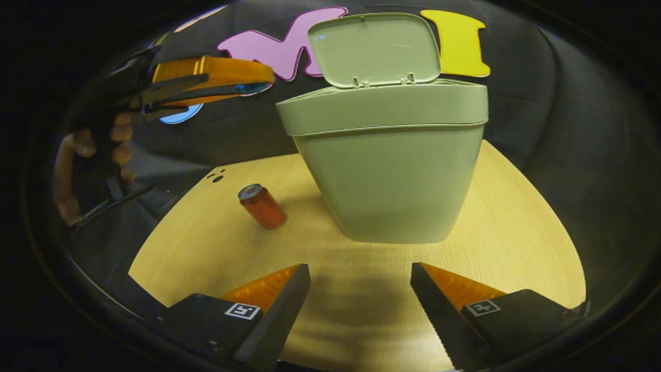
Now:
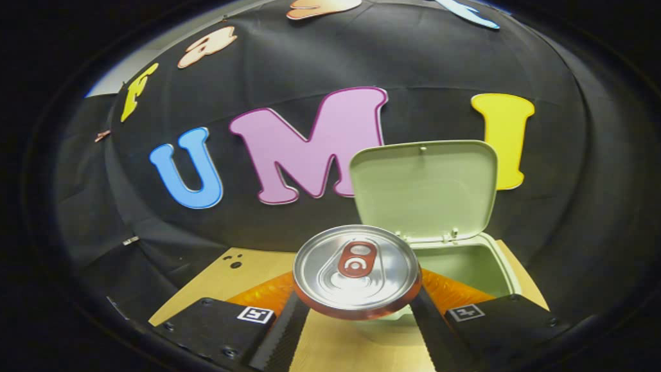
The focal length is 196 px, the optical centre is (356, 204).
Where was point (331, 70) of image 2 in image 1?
[303, 3]
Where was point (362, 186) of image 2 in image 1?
[319, 43]
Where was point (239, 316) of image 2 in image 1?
on the gripper
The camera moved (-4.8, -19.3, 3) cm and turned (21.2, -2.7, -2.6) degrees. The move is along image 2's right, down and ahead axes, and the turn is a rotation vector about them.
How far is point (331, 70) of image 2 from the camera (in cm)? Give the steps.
In image 1: (303, 3)
Lens distortion: too large to triangulate
Depth ≈ 27.5 cm
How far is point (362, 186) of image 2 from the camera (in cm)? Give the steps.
In image 1: (319, 43)
Lens distortion: too large to triangulate
Depth ≈ 27.5 cm
